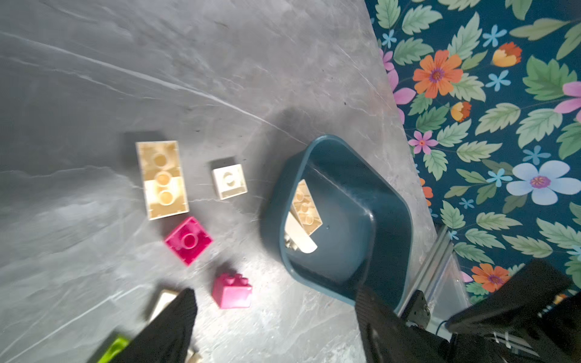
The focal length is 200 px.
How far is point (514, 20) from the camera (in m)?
0.346
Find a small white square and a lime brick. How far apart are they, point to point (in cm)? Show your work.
Small white square: pixel (229, 181), depth ≈ 22.5 cm
Lime brick: pixel (114, 345), depth ≈ 16.6 cm
Offset in the image plane ≈ 14.9 cm
Depth offset = 22.5 − 16.6 = 5.9 cm
Distance = √(offset in the image plane² + depth offset²) = √(14.9² + 5.9²) = 16.0 cm
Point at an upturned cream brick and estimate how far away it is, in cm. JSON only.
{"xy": [162, 179], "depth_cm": 18.4}
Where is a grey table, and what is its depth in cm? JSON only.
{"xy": [94, 79], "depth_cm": 18.0}
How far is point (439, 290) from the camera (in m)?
0.498
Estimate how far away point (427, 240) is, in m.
0.494
